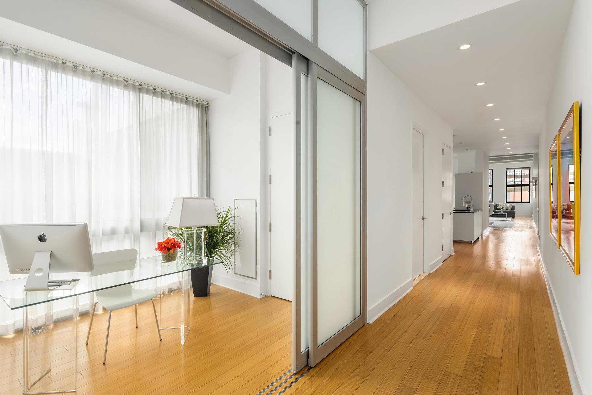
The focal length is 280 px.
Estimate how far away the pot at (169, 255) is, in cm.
280.6
